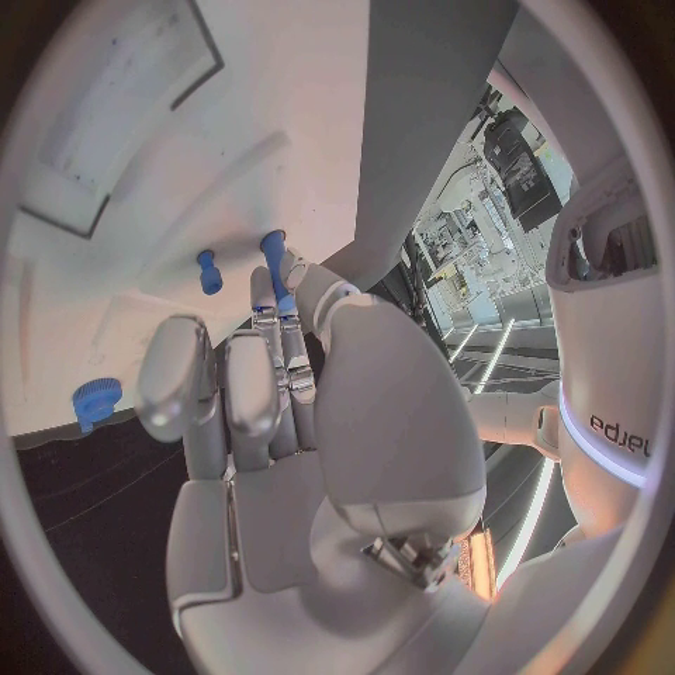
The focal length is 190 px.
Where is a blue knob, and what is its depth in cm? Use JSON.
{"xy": [211, 281], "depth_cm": 9.6}
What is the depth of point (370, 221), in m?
0.222
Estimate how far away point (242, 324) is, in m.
0.233
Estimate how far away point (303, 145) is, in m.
0.085
